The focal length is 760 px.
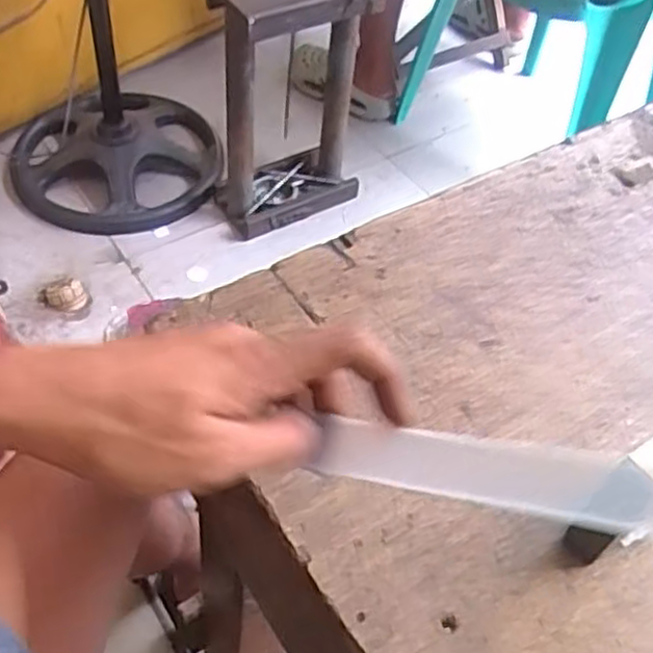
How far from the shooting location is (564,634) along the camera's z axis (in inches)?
14.01

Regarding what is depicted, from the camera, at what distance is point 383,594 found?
1.172 ft

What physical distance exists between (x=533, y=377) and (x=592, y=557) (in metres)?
0.106

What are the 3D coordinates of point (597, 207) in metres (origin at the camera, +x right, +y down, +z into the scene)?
(0.191, -0.085, 0.547)

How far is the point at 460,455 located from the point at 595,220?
0.956ft

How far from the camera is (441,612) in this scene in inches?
14.03

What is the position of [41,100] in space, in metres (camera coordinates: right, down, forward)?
(-0.721, -0.572, 1.851)

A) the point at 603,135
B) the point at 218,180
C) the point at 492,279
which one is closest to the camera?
the point at 492,279

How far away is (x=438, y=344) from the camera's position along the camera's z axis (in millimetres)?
455

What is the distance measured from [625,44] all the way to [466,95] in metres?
0.484

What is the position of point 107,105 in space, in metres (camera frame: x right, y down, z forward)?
(-0.488, -0.493, 1.642)

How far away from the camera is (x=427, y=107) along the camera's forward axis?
68.63 inches

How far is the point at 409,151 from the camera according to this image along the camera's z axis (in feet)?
5.487

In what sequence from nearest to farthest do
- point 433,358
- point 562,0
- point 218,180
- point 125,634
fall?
point 433,358, point 125,634, point 562,0, point 218,180

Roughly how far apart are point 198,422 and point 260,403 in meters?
0.030

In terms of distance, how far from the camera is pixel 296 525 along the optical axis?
374 millimetres

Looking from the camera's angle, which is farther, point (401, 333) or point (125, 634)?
point (125, 634)

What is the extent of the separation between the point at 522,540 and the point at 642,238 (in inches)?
9.96

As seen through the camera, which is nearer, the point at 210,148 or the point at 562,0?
the point at 562,0

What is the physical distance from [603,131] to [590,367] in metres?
0.245

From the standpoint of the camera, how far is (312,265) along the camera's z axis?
0.484 metres

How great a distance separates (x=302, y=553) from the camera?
1.200ft
